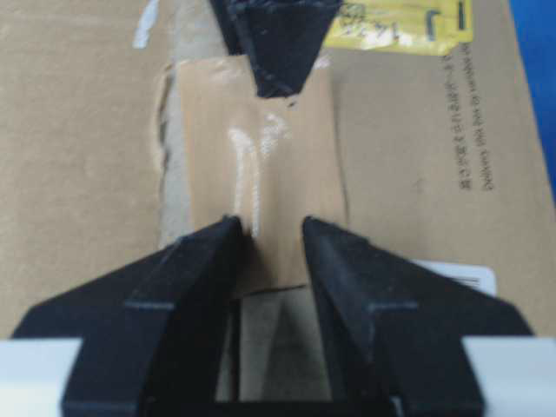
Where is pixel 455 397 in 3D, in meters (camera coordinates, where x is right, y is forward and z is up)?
(0.025, 0.078, -0.025)

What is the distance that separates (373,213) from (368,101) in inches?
1.70

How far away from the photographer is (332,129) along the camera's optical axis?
18.9 centimetres

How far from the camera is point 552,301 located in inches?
6.89

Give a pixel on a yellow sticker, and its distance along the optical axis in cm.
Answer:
(408, 21), 21.3 cm

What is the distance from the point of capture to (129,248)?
168 millimetres

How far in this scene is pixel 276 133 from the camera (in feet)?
0.600

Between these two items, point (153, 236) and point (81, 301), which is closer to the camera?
point (81, 301)

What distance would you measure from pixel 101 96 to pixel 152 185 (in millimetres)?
36

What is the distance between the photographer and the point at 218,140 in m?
0.180

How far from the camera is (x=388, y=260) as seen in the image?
12.3 centimetres

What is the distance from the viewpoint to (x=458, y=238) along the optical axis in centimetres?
18.2

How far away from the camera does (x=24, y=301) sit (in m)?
0.160

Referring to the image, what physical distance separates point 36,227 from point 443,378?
0.131 metres

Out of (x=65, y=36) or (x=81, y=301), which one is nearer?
(x=81, y=301)

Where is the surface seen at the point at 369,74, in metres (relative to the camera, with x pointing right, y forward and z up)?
(0.034, 0.202, 0.051)

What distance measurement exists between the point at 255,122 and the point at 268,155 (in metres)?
0.012

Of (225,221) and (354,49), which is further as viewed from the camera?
(354,49)
